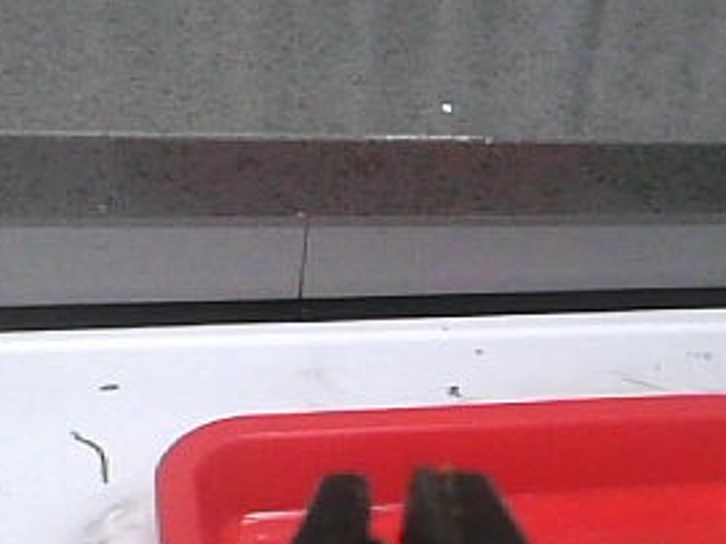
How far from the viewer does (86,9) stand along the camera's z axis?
26.28 inches

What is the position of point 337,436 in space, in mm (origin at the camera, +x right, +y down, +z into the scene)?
(-9, 61, 488)

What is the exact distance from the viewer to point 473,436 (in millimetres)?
499

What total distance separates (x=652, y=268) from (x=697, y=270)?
0.025 metres

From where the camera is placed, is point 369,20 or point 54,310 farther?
point 369,20

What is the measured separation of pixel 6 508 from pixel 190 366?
113mm

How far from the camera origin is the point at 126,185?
55.5cm

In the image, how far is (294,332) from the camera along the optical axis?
0.605 metres

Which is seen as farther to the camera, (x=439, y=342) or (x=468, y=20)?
(x=468, y=20)

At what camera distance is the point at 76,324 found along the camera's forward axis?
23.40 inches

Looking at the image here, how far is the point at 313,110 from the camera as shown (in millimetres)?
586

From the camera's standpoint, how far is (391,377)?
0.580 m

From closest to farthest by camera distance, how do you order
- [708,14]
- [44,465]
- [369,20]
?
1. [44,465]
2. [369,20]
3. [708,14]

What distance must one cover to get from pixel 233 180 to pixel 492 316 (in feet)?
0.498

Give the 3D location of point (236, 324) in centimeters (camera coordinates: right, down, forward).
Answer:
(-5.8, 2.4, 60.7)

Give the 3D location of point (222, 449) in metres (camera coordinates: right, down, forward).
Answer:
(-0.051, 0.064, 0.475)

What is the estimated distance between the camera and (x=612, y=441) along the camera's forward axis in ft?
1.680

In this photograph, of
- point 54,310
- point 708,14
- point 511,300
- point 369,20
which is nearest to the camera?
point 54,310

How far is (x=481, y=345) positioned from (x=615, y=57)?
7.26 inches

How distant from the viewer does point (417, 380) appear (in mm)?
580

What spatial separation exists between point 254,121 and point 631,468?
0.216 meters

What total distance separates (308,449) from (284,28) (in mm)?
269

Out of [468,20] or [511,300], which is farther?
[468,20]
